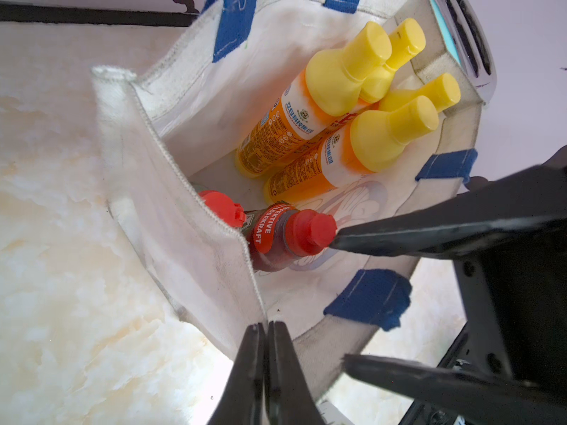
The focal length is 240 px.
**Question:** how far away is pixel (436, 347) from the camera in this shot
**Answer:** That's 0.532 m.

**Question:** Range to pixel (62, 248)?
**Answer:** 0.234 m from the camera.

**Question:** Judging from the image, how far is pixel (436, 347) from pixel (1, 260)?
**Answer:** It comes to 0.704 m.

